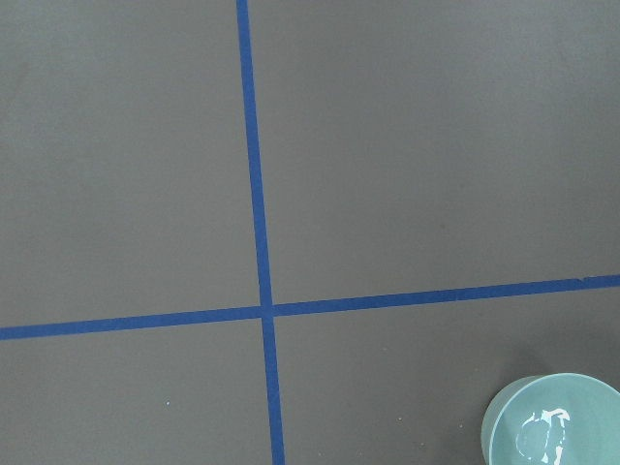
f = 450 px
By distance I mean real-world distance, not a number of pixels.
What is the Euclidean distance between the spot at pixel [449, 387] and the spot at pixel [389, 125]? About 23.5 centimetres
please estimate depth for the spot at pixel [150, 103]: About 40.0 centimetres
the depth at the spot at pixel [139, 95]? About 40.0 centimetres
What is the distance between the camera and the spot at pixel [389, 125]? About 40.4 centimetres
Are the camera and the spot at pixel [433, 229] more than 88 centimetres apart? Nope
